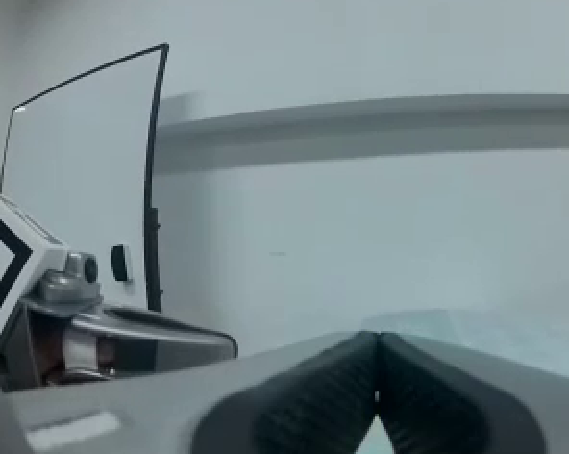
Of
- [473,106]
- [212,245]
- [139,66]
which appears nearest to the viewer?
[473,106]

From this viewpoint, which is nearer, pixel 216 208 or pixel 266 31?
pixel 266 31

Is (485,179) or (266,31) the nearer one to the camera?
(485,179)

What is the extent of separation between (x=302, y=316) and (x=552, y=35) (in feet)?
4.772

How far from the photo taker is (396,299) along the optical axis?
3.240 ft

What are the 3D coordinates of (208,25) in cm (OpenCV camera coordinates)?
(-37.2, -82.8, 110.5)

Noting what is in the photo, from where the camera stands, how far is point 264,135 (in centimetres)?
116.3

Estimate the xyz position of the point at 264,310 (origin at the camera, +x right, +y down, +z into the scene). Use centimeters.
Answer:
(-8.5, 32.4, 116.2)

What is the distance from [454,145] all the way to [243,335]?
3.651 ft

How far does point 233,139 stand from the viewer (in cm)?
121.1

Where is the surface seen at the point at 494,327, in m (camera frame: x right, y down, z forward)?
(0.576, 0.315, 0.674)

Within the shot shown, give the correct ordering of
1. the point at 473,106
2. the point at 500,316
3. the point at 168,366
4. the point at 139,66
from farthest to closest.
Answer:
the point at 139,66 > the point at 473,106 > the point at 500,316 > the point at 168,366

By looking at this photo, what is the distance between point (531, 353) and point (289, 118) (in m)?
1.060

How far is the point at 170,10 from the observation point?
1.198m

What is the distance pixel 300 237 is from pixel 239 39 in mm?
816

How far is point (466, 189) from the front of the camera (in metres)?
0.894

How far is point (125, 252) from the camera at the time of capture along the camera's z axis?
958mm

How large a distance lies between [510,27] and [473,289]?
1.001 m

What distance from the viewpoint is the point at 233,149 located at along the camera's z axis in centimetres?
121.0

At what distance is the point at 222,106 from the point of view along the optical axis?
1051mm

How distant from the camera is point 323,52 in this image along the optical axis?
36.32 inches

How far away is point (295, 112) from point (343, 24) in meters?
0.381

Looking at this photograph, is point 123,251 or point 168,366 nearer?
point 168,366
